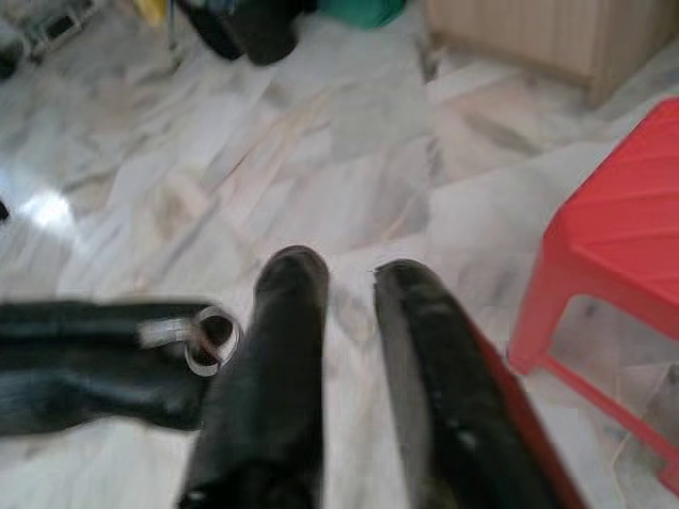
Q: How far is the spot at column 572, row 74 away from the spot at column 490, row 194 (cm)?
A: 36.4
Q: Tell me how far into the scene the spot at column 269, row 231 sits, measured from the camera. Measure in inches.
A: 50.0
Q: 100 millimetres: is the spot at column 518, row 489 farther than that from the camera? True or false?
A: False.
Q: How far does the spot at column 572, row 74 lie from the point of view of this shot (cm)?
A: 105.9
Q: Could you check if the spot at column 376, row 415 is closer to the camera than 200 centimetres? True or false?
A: True.
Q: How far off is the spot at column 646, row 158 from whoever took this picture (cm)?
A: 47.5
